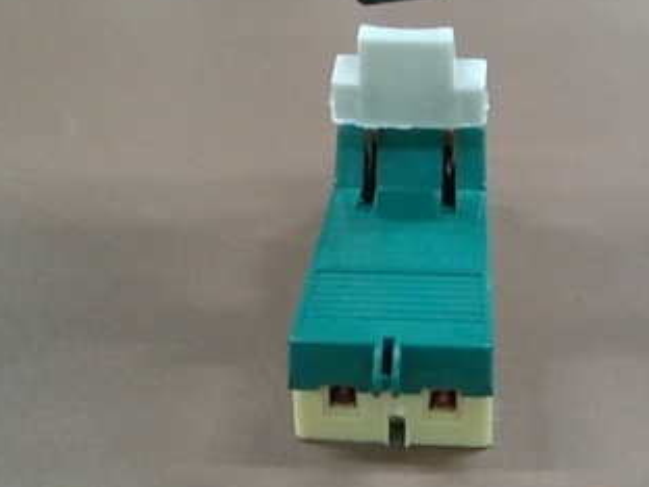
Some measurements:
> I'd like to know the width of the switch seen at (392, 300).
Around 1.7 in.
